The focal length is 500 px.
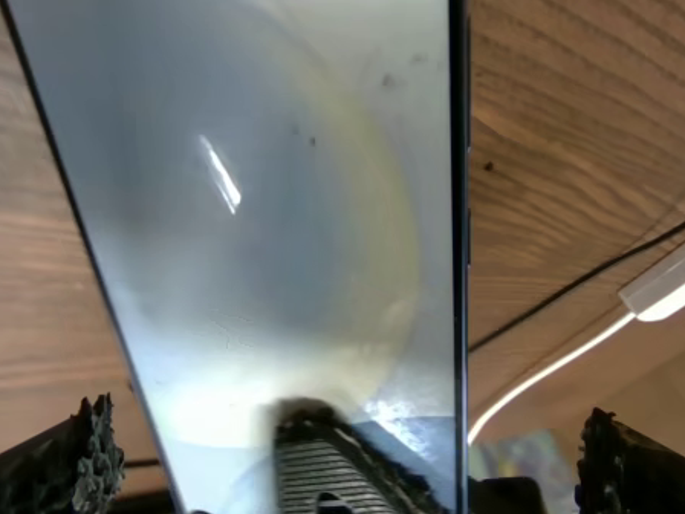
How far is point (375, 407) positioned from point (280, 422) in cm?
2.0

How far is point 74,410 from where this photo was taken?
0.246m

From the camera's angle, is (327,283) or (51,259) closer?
(327,283)

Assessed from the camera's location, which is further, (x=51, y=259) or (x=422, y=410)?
(x=51, y=259)

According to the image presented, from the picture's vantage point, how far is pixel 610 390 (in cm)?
73.2

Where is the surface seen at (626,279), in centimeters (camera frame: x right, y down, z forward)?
(21.2, 1.7, 36.5)

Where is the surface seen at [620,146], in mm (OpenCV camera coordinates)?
(127, -51, 224)

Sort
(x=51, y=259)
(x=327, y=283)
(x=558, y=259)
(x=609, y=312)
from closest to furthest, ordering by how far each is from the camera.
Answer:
(x=327, y=283), (x=51, y=259), (x=558, y=259), (x=609, y=312)

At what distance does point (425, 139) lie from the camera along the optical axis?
0.235 feet

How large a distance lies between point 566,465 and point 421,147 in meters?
0.927

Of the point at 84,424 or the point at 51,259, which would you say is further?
the point at 51,259

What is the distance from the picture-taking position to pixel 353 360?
9.3 cm

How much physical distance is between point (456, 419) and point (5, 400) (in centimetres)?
21.1

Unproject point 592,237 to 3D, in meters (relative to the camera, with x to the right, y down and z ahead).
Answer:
(0.148, -0.011, 0.290)

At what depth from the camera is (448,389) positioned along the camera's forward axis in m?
0.094

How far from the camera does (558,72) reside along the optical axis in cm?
17.4

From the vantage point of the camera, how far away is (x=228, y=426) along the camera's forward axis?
0.102 meters

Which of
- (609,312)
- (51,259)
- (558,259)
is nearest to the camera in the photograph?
(51,259)

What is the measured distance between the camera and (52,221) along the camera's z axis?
0.152 meters

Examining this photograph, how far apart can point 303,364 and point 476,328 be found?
0.269 m

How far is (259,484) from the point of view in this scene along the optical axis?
0.355ft

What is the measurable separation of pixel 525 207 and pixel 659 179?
0.289ft

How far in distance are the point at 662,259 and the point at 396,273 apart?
35.4 centimetres
